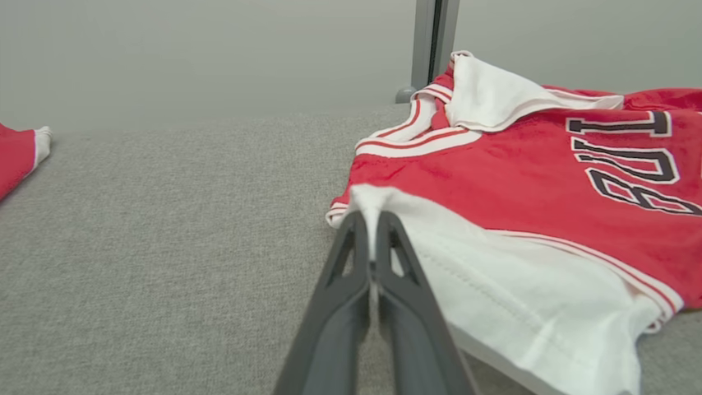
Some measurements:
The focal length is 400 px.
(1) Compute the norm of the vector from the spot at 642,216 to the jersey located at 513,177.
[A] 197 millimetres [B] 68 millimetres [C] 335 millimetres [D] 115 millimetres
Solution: B
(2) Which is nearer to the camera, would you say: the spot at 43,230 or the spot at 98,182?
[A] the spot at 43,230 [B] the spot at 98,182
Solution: A
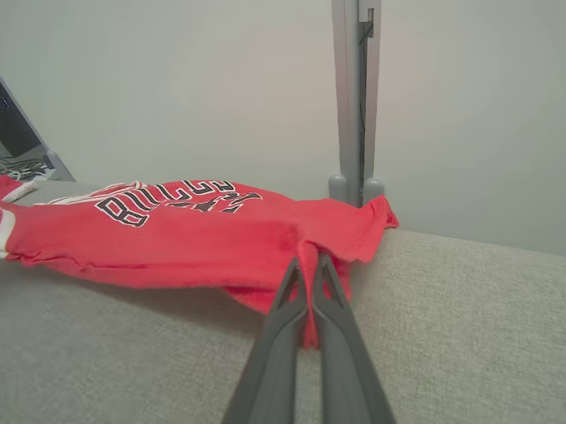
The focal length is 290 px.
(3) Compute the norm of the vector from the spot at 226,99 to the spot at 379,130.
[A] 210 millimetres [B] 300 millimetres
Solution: B
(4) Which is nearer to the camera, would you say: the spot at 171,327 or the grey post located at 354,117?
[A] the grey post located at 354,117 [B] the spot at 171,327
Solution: B
